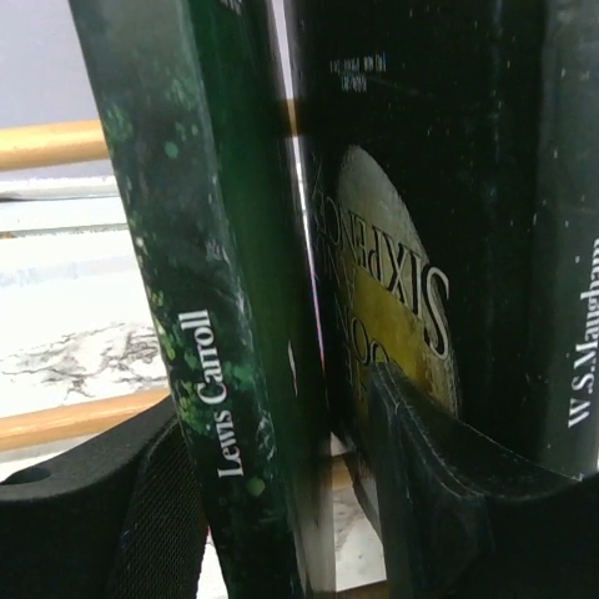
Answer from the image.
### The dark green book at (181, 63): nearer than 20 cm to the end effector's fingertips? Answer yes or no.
yes

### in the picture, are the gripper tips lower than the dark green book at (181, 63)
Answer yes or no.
yes

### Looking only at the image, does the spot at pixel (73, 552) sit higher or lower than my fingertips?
lower

